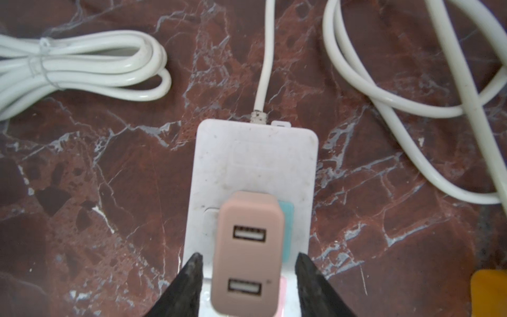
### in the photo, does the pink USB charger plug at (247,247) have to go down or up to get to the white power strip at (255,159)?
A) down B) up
B

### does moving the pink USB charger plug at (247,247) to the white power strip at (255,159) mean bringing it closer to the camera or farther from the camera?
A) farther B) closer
A

